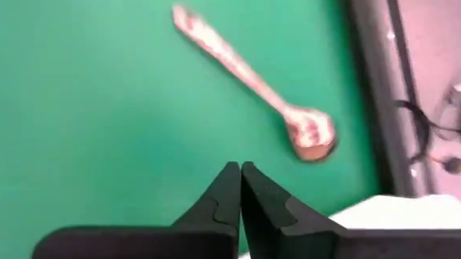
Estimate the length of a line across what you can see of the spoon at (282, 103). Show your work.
True size ≈ 12.1 cm
Edge pixels: (209, 25), (329, 152)
Apparent size = √((329 - 209)² + (152 - 25)²) = 175 px
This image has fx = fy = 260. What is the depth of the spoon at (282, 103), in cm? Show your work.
Distance = focal length × true size / apparent size = 260 × 12.1 / 175 = 18.0 cm
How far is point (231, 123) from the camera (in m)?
0.17
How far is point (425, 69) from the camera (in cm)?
20.5
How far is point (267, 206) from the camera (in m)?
0.07
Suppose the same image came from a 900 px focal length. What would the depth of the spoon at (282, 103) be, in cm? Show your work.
Distance = focal length × true size / apparent size = 900 × 12.1 / 175 = 62.2 cm
